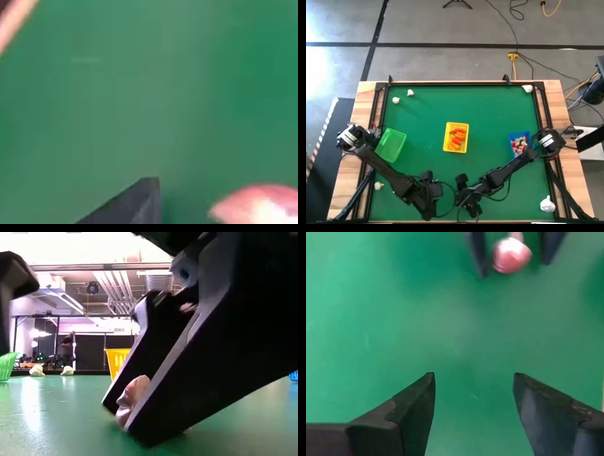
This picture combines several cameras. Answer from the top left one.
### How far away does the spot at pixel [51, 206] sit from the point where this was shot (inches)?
4.7 inches

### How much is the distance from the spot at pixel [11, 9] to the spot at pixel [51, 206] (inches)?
2.5 inches

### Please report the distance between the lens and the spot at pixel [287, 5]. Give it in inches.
5.3 inches

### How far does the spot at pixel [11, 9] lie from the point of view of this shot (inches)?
5.8 inches

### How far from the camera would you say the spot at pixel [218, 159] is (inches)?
4.6 inches

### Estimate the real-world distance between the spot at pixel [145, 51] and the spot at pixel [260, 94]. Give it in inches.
1.4 inches

